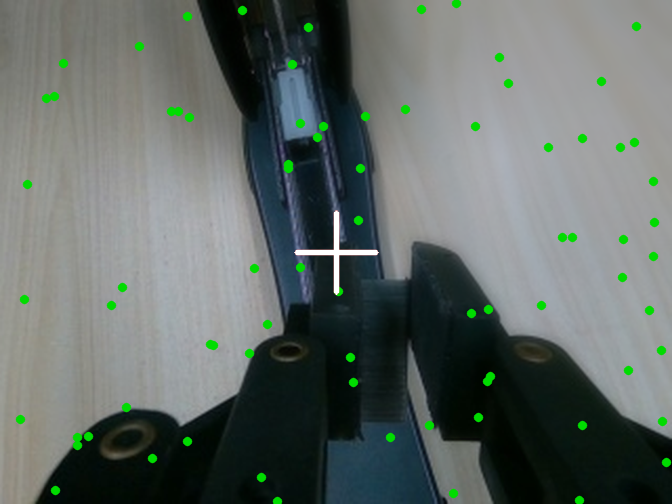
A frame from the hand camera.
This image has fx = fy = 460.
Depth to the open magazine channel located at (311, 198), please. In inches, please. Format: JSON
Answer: {"value_in": 6.5}
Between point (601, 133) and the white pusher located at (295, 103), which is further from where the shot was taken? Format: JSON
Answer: {"value": "point (601, 133)"}
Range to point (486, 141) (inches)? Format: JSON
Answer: {"value_in": 7.9}
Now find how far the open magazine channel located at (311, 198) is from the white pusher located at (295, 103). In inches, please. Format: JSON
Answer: {"value_in": 1.4}
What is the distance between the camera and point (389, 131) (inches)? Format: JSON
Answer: {"value_in": 8.1}
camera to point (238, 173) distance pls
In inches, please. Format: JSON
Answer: {"value_in": 8.1}
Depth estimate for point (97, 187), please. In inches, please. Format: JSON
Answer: {"value_in": 8.2}
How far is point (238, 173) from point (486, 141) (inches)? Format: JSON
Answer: {"value_in": 4.4}
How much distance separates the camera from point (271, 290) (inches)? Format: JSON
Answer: {"value_in": 7.4}
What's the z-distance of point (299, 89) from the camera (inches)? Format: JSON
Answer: {"value_in": 6.6}
